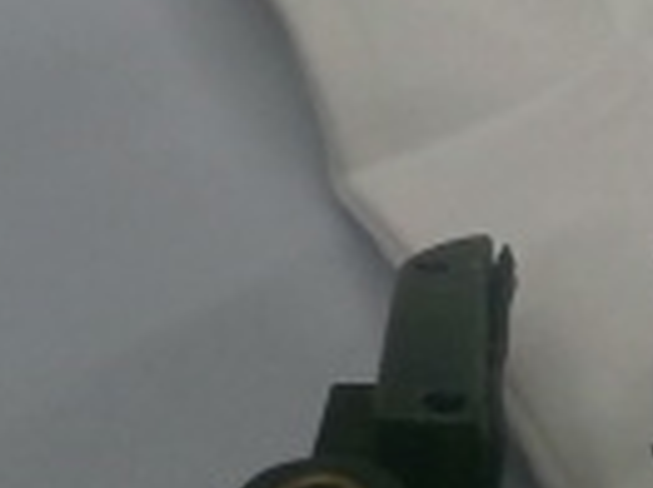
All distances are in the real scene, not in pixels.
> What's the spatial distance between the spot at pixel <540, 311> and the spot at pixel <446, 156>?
about 2.4 centimetres
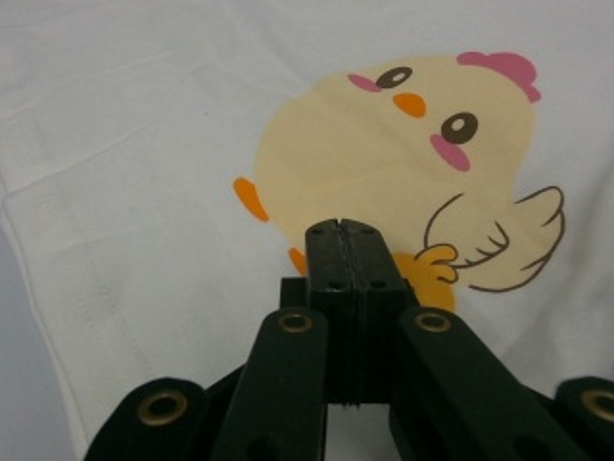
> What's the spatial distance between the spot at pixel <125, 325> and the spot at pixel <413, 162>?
about 9.3 centimetres
